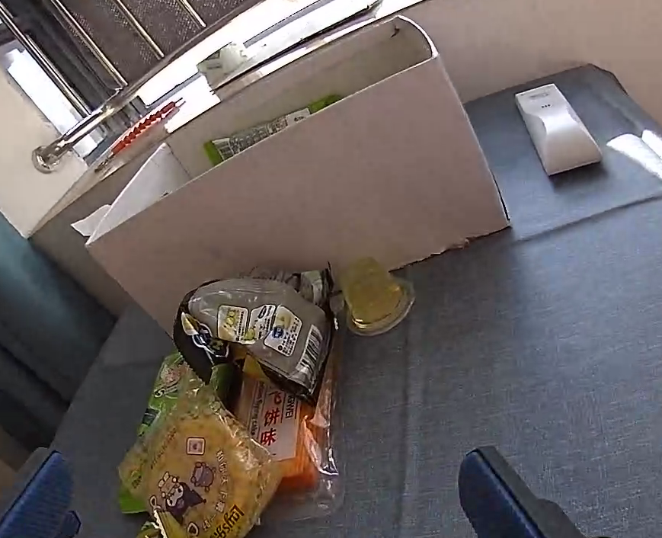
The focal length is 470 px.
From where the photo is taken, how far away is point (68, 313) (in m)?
0.705

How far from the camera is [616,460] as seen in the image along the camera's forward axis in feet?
0.501

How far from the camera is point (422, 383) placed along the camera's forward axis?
236 millimetres

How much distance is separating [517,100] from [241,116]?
273 millimetres

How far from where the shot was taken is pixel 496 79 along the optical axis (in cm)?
45.8

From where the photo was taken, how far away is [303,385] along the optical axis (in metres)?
0.239

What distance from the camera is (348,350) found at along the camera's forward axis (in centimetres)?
28.1

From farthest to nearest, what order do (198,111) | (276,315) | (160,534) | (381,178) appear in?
(198,111) > (381,178) > (276,315) > (160,534)

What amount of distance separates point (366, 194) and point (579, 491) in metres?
0.201

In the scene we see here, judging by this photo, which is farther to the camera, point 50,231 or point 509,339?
point 50,231

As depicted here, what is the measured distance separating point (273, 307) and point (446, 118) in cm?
14.5

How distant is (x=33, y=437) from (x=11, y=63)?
2.878 feet

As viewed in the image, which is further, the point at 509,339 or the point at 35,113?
the point at 35,113

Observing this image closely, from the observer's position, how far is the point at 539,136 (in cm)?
31.9

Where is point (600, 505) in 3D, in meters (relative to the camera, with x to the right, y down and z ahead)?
(0.109, 0.086, 0.143)

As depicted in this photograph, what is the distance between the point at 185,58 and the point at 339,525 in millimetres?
1035

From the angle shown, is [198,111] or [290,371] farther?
[198,111]

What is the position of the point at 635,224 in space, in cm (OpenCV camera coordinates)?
(18.2, -3.1, 23.6)

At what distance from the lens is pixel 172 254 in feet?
1.061

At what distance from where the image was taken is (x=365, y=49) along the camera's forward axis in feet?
1.353

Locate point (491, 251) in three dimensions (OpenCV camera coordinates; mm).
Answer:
(102, -12, 284)

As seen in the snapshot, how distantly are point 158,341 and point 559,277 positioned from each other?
0.342 meters

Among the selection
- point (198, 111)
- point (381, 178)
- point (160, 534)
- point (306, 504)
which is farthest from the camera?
point (198, 111)
